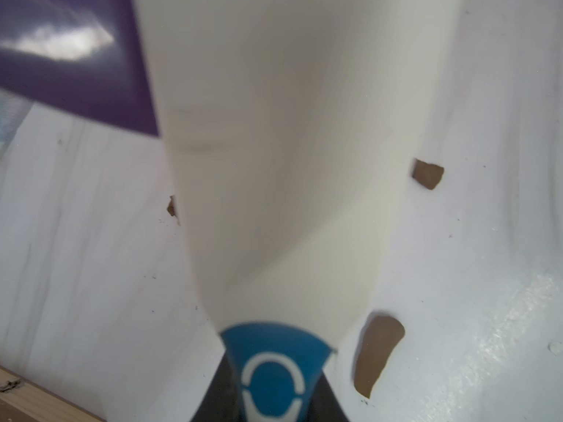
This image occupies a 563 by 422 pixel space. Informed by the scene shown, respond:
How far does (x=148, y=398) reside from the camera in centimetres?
21.9

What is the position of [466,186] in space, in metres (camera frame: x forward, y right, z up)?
(0.177, 0.127, 0.016)

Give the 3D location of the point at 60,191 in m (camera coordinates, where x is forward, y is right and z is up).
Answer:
(0.269, -0.254, 0.022)

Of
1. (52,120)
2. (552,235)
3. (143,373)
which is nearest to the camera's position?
(552,235)

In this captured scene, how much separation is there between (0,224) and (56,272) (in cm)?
11.9

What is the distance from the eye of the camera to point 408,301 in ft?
0.58

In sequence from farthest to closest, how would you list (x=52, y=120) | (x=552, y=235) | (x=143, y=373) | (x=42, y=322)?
(x=52, y=120), (x=42, y=322), (x=143, y=373), (x=552, y=235)

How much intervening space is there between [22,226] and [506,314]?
1.540ft

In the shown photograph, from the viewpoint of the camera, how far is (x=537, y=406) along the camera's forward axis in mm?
158

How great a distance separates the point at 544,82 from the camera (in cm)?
17.2

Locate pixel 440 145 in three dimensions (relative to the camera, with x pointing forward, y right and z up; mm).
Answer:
(182, 114, 44)

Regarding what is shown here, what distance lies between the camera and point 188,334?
21.5 centimetres

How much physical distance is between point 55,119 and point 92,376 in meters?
0.27

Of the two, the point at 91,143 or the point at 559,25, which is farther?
the point at 91,143

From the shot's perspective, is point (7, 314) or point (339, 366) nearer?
point (339, 366)

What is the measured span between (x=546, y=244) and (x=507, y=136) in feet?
0.23

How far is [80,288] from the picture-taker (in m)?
0.25

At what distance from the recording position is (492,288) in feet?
0.55

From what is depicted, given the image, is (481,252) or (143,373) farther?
(143,373)

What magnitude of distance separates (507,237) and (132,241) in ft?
0.99

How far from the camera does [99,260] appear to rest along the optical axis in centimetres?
24.6

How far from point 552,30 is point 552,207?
11.3 centimetres

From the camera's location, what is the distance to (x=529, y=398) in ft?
0.52
